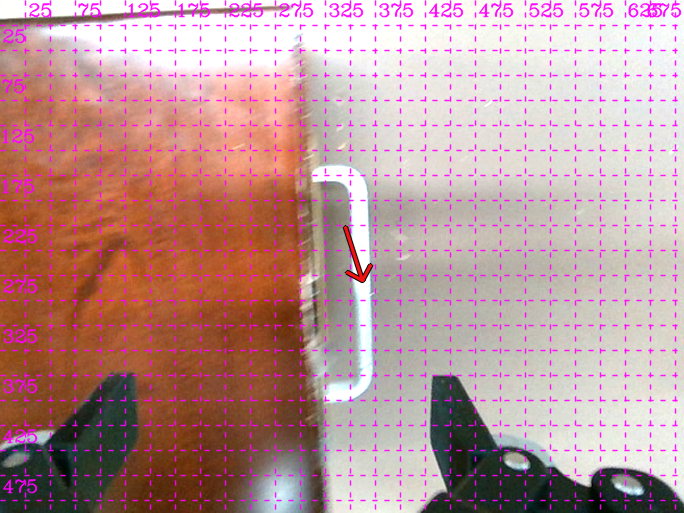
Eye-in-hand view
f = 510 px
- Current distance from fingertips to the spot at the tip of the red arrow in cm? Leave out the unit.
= 34.3
